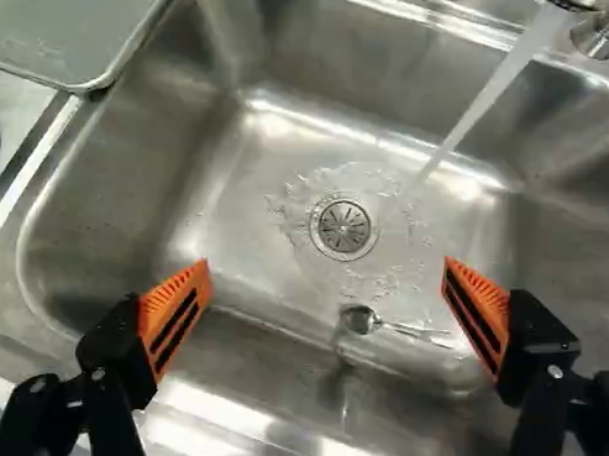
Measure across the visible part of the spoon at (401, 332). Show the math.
Real size ≈ 16.8 cm
Opposite edges: (341, 313), (451, 348)
Apparent size = √((451 − 341)² + (348 − 313)²) = 115 px
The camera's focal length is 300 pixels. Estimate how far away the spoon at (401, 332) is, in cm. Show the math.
Distance = focal length × real size ÷ apparent size = 300 × 16.8 ÷ 115 = 43.8 cm
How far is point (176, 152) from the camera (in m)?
0.407
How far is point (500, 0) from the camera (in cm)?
34.3
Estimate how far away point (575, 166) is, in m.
0.373
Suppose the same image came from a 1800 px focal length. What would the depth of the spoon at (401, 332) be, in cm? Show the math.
Distance = focal length × real size ÷ apparent size = 1800 × 16.8 ÷ 115 = 263.0 cm
